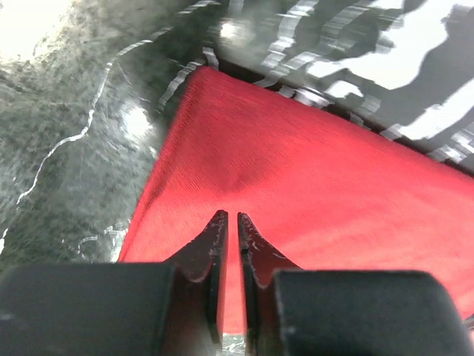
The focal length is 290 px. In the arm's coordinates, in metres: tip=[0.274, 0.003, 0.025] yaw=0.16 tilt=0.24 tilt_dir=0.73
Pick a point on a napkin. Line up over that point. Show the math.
Napkin: at (296, 163)
Going straight down, the gripper lands at: (230, 200)
Offset right in the image ≈ 0.036 m
Offset up in the image ≈ 0.018 m
Image right, in the arm's axes = (cos(yaw), sin(yaw)) = (cos(0.16), sin(0.16)) = (0.987, 0.159)
Image up, in the arm's axes = (-sin(yaw), cos(yaw)) = (-0.159, 0.987)
Move = offset right × image right + offset up × image up = 0.036 × (0.987, 0.159) + 0.018 × (-0.159, 0.987) = (0.033, 0.023) m
Target = tip + move = (0.274, 0.003) + (0.033, 0.023) = (0.307, 0.026) m
Length of the move = √(0.033² + 0.023²) = 0.040 m
Lined up before moving (within 0.02 m)? 0.040 ≥ 0.02, so no
